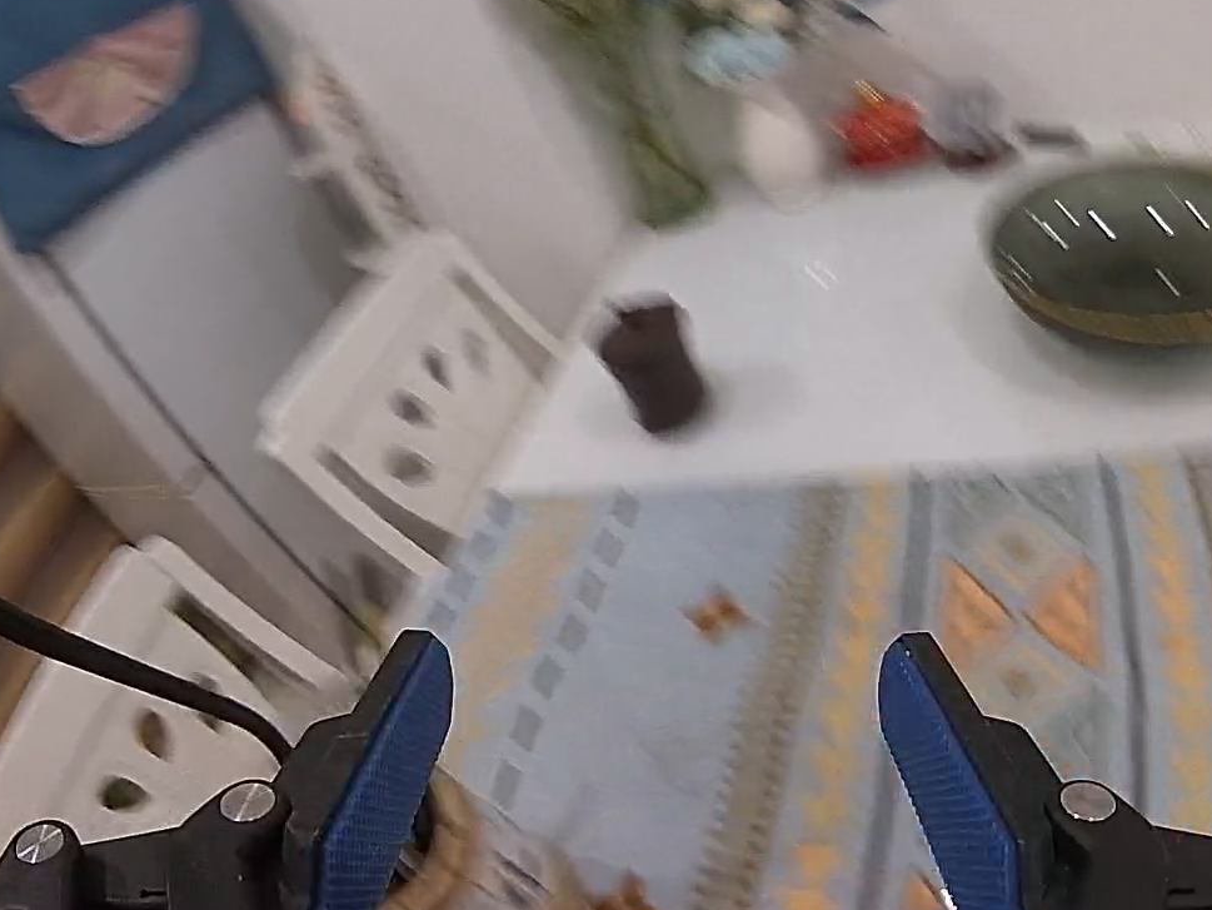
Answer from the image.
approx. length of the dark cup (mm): 118
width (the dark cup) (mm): 64
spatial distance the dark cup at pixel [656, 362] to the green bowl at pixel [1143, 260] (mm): 411
